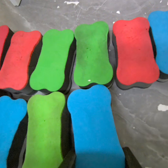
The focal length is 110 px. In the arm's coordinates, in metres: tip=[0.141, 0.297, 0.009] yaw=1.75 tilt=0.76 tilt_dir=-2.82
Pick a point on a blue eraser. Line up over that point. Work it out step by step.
Blue eraser: at (94, 124)
Where the gripper would land: (99, 152)
Error right in the image: about -0.002 m
Error up in the image: about 0.022 m
Image right, in the arm's axes = (cos(yaw), sin(yaw)) = (cos(1.75), sin(1.75)) = (-0.178, 0.984)
Image up, in the arm's axes = (-sin(yaw), cos(yaw)) = (-0.984, -0.178)
Move = error right * image right + error up * image up = -0.002 * (-0.178, 0.984) + 0.022 * (-0.984, -0.178) = (-0.021, -0.006) m
New position = tip + move = (0.141, 0.297) + (-0.021, -0.006) = (0.120, 0.291) m
Length of the move = sqrt((-0.021)^2 + (-0.006)^2) = 0.022 m
Already lined up (within 0.02 m)? 0.022 >= 0.02, so no
